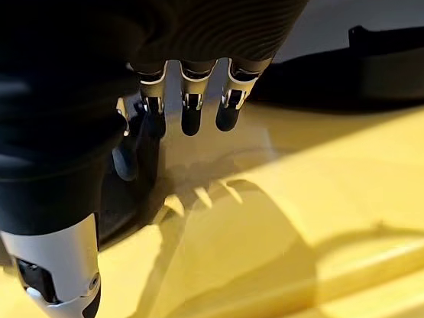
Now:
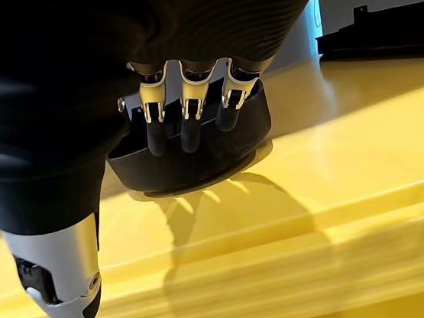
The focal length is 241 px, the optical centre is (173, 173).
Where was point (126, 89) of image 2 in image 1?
on the gripper
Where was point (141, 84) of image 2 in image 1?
on the gripper
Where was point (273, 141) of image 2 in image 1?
[165, 202]
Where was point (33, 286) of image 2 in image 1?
on the gripper
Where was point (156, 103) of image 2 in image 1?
on the gripper
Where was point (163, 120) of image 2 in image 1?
on the gripper
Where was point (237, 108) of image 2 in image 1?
on the gripper
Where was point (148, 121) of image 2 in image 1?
on the gripper
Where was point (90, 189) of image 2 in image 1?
on the gripper
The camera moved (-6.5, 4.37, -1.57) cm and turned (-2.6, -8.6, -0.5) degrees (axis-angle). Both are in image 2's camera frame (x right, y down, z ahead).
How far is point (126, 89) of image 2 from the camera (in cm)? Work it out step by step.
In image 1: it moves with the camera, so can't triangulate
Depth ≈ 5.7 cm
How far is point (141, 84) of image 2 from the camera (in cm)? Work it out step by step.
In image 1: it moves with the camera, so can't triangulate
Depth ≈ 14.3 cm
